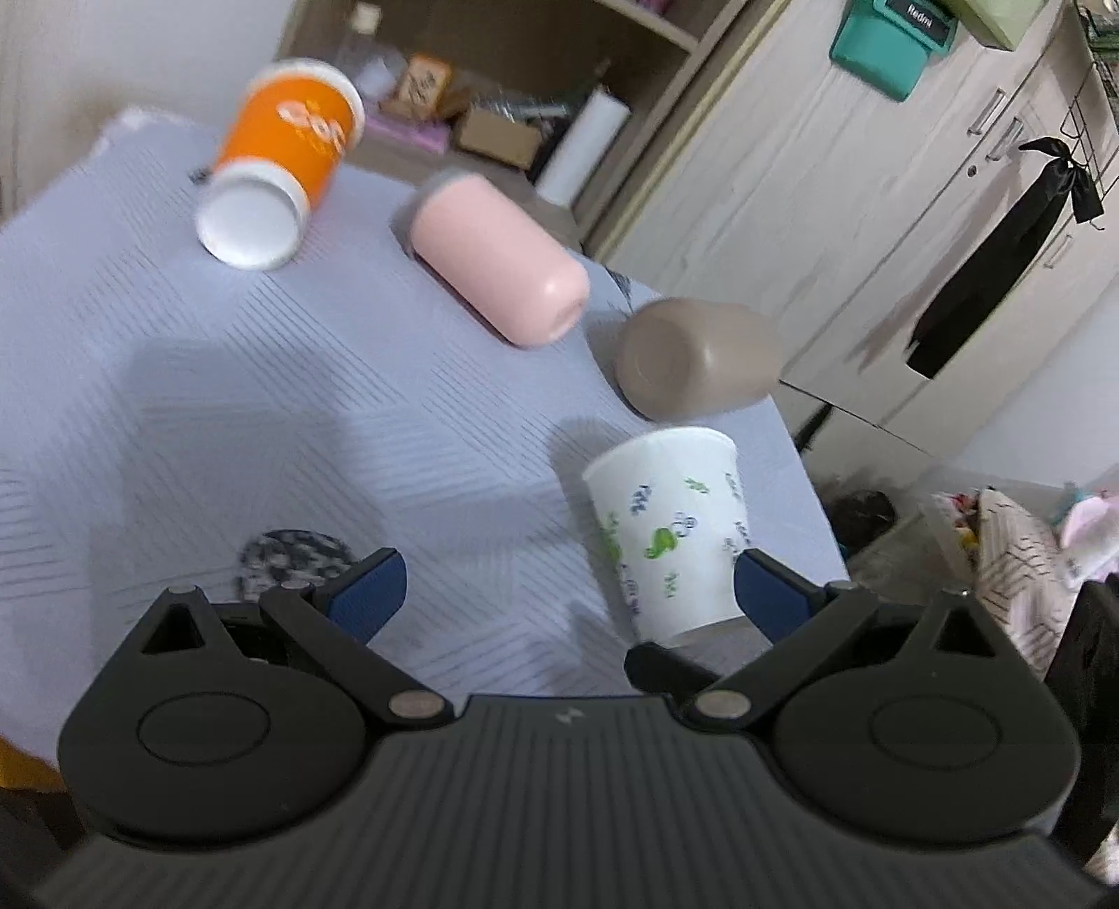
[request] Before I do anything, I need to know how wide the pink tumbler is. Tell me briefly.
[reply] Approximately 5.7 cm.
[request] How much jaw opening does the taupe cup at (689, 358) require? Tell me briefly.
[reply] Roughly 6.8 cm.
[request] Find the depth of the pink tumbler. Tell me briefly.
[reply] Around 26.2 cm.
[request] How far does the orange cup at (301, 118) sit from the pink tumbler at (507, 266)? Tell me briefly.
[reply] Just about 14.5 cm.
